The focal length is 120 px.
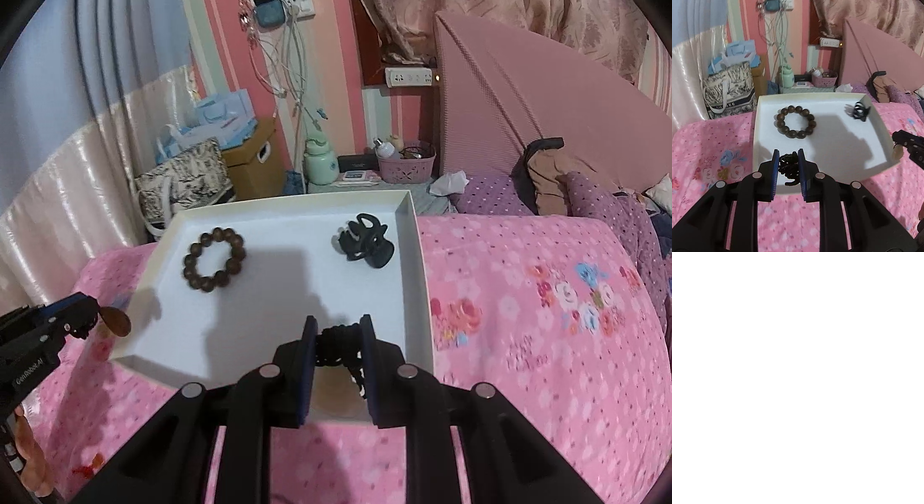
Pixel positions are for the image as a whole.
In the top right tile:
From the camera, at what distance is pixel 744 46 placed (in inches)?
22.65

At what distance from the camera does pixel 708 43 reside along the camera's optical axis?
1.366 feet

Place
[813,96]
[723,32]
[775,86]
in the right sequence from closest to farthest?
[813,96] < [723,32] < [775,86]

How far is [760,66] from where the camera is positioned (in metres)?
0.578

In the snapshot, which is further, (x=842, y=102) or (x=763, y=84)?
(x=763, y=84)

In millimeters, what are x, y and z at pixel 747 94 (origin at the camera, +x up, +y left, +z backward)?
(141, 224, -488)

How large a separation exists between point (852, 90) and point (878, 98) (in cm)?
23.2

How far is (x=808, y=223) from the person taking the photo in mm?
164

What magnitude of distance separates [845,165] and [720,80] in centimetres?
52.8

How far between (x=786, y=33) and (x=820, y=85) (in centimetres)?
46.4

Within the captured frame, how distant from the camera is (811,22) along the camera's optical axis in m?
0.581

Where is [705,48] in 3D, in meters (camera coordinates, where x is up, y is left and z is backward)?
(0.382, 0.445, -0.366)

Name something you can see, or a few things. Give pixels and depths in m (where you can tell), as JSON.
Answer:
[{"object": "brown disc", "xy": [898, 152]}, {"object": "black braided cord", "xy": [788, 166]}, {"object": "white tray", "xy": [881, 126], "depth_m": 0.277}, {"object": "brown bead bracelet", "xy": [795, 121]}]

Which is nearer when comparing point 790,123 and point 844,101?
point 790,123

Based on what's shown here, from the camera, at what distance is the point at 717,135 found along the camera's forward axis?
252 mm

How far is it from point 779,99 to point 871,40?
90.7 centimetres

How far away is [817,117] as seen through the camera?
30.8 centimetres

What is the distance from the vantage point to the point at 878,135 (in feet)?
0.922
